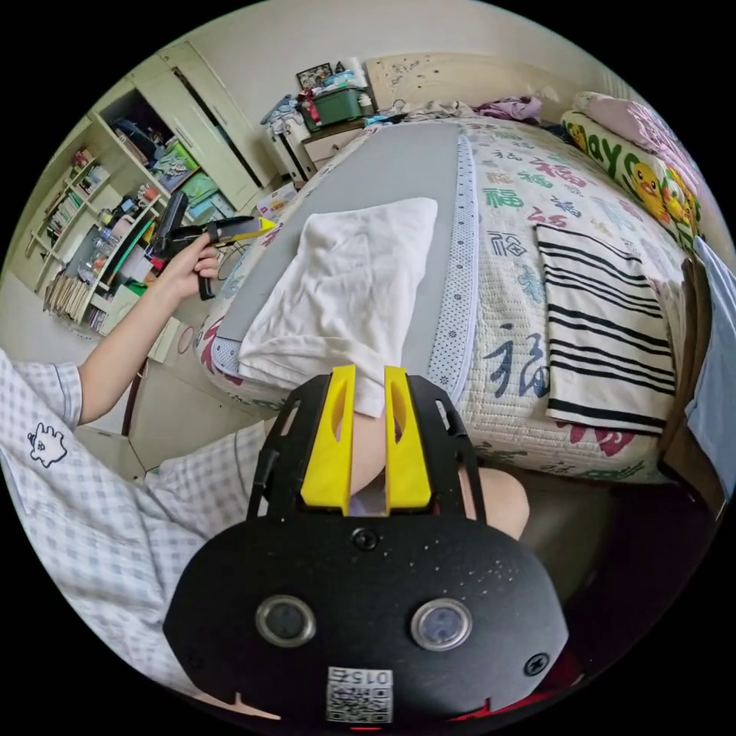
Query: Find the depth of the surface at (388, 334). I need it in cm. A rough figure will do.
Result: roughly 25 cm
Query: Check if the surface at (526, 441) is closer to camera than the surface at (179, 348).
Result: yes
Query: Tell me how far into the scene the surface at (215, 391) sits, measured from the camera. I need it in cm. A rough figure will do.
Result: roughly 105 cm
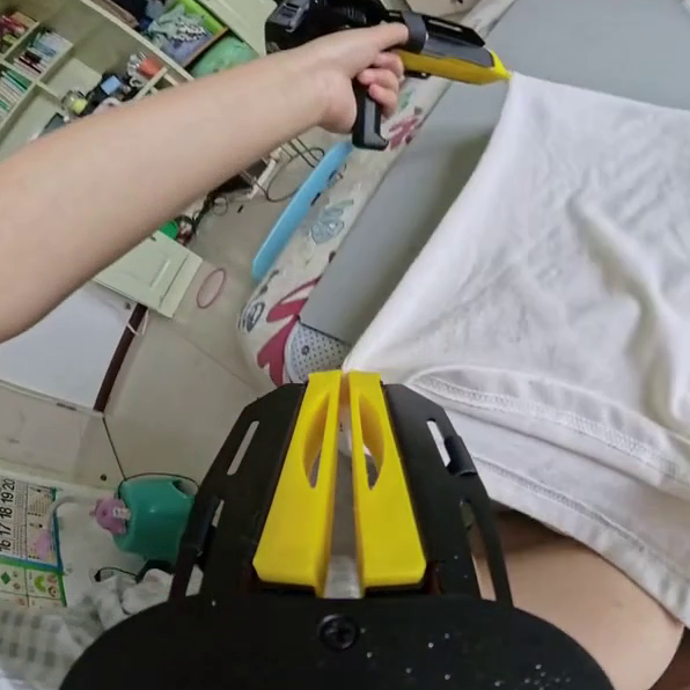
Query: Find the depth of the surface at (183, 359). I need it in cm. A rough figure will do.
Result: roughly 154 cm
Query: Check if the surface at (138, 506) is closer to camera than the surface at (183, 264).
Result: yes
Query: Tell me how far into the scene the surface at (144, 433) sits, measured from the camera. I need it in cm. A rough figure will do.
Result: roughly 153 cm
